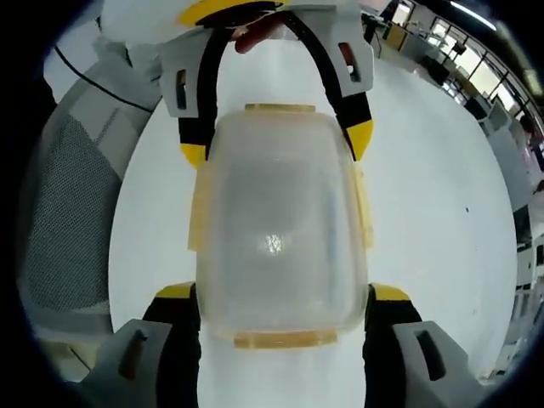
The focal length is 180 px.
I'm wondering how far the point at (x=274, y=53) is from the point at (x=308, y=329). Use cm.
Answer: About 48.2cm.
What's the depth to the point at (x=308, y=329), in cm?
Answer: The point at (x=308, y=329) sits about 10.5cm away.
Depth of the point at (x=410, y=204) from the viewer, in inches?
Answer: Maybe 7.7in.
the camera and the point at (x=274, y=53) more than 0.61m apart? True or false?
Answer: False.
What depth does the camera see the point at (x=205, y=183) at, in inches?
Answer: Its depth is about 5.3in.
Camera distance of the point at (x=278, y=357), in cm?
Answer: I'd say 13.5cm.
